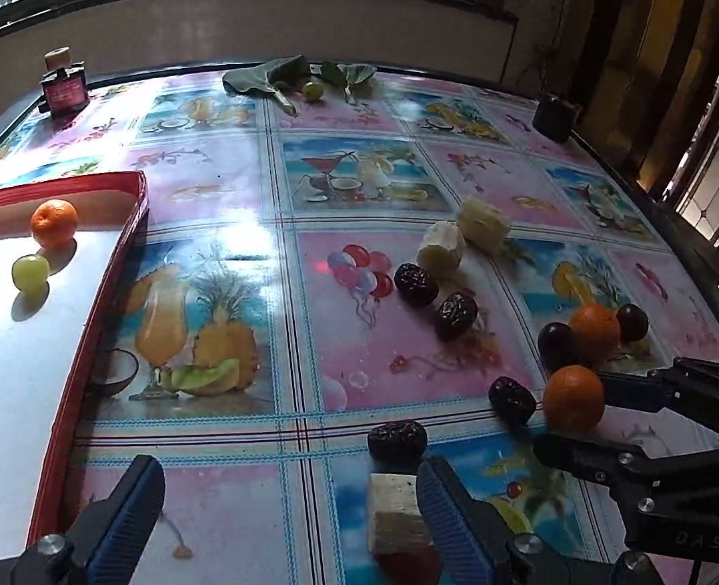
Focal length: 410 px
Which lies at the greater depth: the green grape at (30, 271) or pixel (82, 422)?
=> green grape at (30, 271)
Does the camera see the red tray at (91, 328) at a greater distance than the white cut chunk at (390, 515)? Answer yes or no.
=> Yes.
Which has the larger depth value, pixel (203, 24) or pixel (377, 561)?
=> pixel (203, 24)
